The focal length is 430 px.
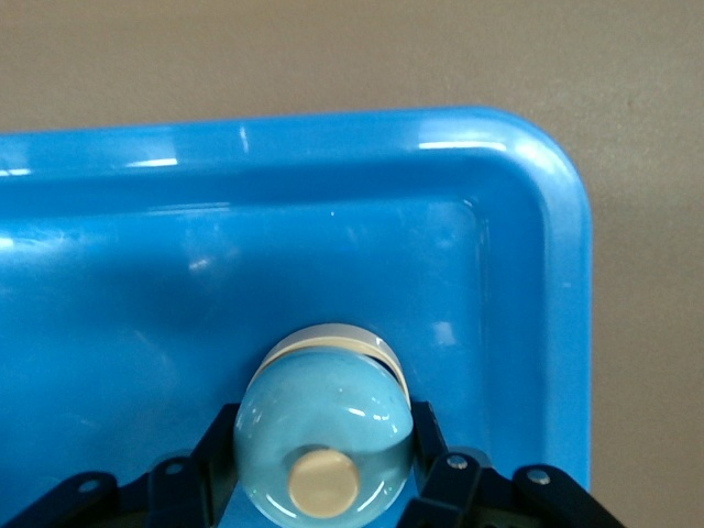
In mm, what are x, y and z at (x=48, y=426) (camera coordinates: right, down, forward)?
(-117, 61, 161)

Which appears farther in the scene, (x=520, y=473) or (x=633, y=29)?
(x=633, y=29)

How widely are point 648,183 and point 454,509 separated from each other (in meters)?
0.13

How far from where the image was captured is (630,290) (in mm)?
156

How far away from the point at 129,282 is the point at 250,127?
7.8cm

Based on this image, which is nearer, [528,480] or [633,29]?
[528,480]

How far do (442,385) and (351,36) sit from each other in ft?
0.43

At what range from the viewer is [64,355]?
15.8 centimetres

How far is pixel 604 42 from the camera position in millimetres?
148

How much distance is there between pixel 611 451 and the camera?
0.16 m

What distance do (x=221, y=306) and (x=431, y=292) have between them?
7.6cm

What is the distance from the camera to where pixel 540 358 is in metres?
0.13

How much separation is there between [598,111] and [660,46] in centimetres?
3.0

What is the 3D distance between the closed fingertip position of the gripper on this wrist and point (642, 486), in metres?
0.13

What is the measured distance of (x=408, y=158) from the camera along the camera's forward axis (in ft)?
0.40

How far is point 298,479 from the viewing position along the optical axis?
119 mm

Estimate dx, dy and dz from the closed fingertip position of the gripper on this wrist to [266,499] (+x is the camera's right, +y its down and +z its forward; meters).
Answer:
(-0.015, 0.010, -0.038)

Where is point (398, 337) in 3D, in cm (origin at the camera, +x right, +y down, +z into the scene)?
(1.6, 2.6, 15.5)

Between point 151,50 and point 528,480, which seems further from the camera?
point 151,50

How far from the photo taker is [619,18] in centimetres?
14.7

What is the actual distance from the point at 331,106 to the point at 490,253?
0.08 m

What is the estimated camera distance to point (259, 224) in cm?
15.2

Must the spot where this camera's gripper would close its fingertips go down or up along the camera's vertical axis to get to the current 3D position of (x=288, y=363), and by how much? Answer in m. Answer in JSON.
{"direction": "up", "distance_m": 0.029}

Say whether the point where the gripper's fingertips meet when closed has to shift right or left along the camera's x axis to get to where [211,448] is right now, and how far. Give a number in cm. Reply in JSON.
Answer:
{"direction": "left", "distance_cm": 3.1}

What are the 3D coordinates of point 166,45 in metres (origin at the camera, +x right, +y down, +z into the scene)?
(-0.067, -0.079, 0.151)
